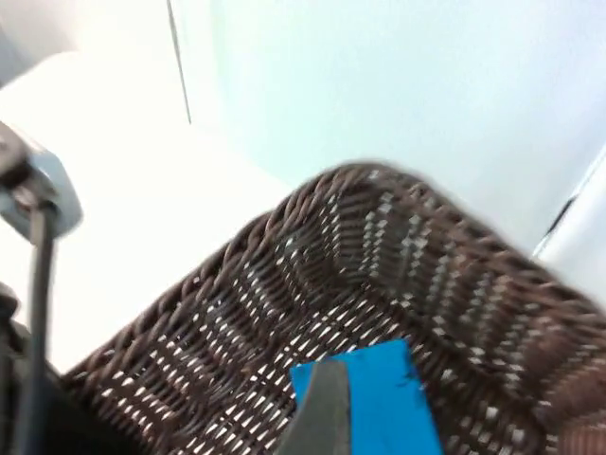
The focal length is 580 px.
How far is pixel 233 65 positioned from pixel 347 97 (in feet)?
0.44

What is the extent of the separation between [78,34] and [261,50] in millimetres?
321

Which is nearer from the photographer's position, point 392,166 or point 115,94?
point 392,166

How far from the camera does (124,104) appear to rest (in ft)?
2.23

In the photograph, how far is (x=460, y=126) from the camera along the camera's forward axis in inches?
16.57

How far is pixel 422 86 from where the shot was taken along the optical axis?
1.370 ft

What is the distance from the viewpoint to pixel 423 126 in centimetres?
44.4

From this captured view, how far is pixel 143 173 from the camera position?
0.63 metres

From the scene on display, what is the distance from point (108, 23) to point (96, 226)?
0.23 m

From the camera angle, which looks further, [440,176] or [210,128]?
[210,128]

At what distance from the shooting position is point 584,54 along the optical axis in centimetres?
32.6

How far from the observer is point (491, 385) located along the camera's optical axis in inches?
17.32

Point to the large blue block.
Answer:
(387, 393)

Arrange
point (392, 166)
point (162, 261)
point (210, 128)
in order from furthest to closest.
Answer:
1. point (210, 128)
2. point (162, 261)
3. point (392, 166)

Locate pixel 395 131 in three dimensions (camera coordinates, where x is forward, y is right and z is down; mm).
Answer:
(469, 76, -91)

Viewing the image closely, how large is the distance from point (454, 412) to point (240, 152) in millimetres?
364

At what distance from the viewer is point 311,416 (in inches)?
3.54

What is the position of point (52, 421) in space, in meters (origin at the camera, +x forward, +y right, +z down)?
(0.216, -0.092, 0.066)
